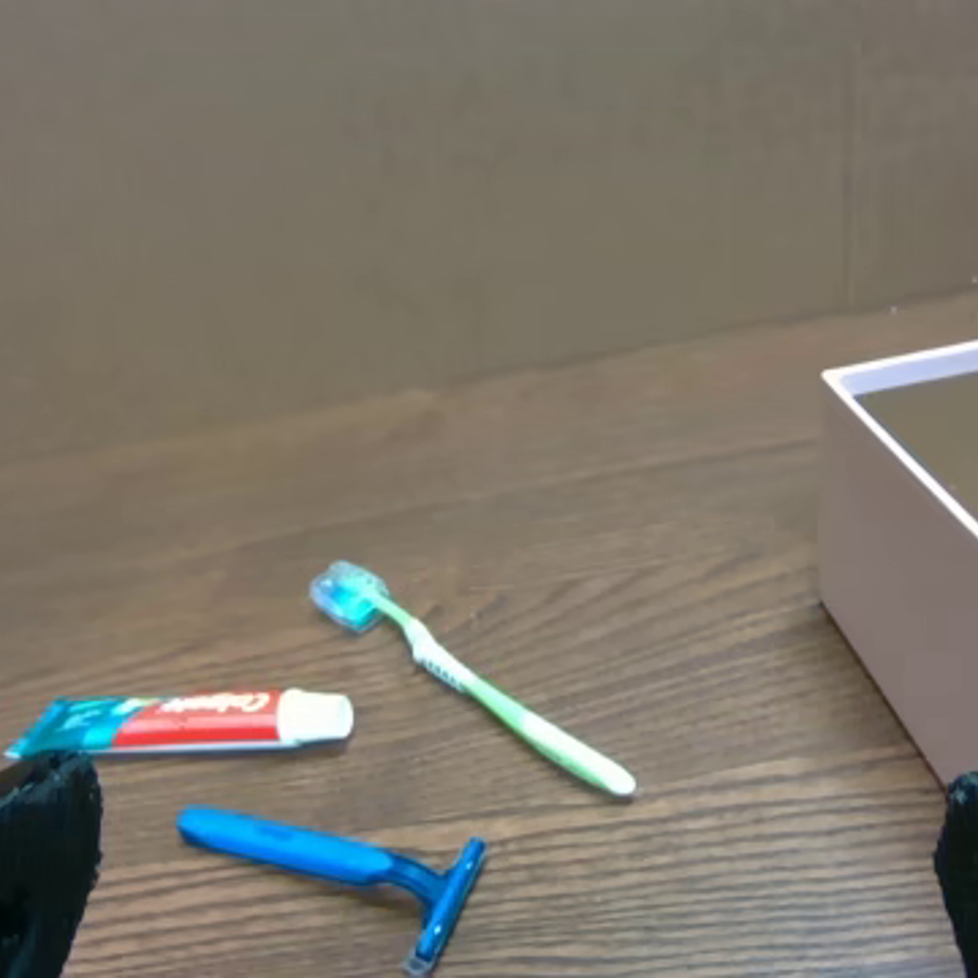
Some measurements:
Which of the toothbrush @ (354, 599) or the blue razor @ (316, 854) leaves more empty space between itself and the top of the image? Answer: the blue razor
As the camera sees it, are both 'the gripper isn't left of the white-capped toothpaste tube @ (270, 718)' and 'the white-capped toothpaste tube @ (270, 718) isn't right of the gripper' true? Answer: yes
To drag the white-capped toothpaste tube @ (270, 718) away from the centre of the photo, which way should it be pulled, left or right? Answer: left
